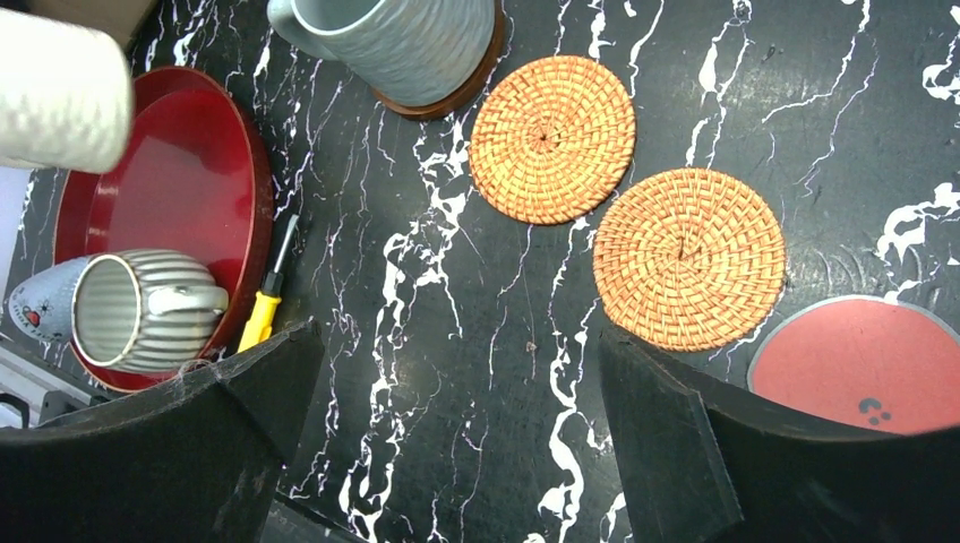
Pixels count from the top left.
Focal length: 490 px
[request] Relative to the ribbed grey-white cup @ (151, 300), is a leftward gripper move in the camera view a move toward or away from it?
A) away from
B) toward
[reply] B)
[request] If a wipe transition reveals the image starting from the right edge, is the gripper revealed before or after the ribbed grey-white cup?
A) after
B) before
[reply] B)
